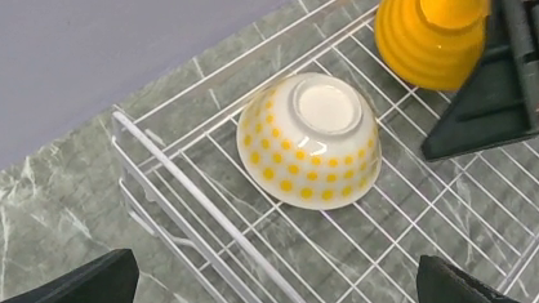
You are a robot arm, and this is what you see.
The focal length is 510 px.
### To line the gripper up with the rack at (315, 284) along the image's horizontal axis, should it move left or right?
right

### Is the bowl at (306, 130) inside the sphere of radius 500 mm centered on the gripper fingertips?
yes

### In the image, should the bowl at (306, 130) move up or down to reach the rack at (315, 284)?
down

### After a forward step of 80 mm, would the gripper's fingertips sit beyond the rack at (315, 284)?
no

